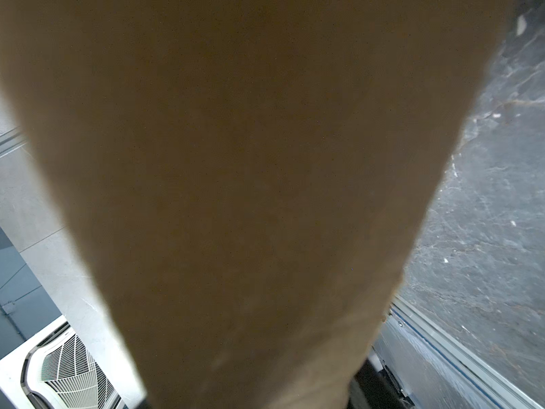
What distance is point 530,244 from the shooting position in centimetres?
14.3

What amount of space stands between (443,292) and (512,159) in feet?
0.603

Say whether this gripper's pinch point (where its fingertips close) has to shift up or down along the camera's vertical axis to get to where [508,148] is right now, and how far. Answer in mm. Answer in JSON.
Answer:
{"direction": "up", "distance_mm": 80}

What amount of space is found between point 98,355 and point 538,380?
3.623ft

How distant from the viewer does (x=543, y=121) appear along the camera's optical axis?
4.31 inches

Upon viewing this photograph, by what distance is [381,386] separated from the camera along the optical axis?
0.061m

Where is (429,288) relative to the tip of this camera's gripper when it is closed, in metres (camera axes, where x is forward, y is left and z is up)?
(0.191, -0.198, -0.048)

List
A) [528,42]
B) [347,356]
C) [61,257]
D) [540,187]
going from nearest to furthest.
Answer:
[347,356] < [528,42] < [540,187] < [61,257]

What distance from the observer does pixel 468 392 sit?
1.015ft

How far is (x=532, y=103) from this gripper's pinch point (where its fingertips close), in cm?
15.9

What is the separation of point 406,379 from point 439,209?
25.91 inches

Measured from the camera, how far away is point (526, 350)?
18.6cm

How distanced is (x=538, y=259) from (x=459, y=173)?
65mm

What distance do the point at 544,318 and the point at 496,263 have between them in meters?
0.039

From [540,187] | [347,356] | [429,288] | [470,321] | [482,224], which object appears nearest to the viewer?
[347,356]

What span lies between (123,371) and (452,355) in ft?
3.295

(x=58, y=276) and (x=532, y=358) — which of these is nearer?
(x=532, y=358)

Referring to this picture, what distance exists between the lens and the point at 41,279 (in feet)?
2.517

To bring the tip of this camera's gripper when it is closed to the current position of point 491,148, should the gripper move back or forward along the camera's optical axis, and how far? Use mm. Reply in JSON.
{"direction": "forward", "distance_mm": 43}

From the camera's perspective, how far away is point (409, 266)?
12.08 inches

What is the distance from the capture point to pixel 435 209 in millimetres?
207

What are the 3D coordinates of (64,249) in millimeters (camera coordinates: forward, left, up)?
(769, 694, -140)

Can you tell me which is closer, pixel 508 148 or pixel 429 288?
pixel 508 148

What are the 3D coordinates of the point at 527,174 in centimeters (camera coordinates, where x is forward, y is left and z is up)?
(12.6, -14.1, 1.5)

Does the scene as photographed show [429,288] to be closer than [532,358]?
No

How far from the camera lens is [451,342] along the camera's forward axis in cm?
29.8

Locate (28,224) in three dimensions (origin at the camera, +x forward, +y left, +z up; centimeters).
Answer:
(75.0, 79.7, -6.0)
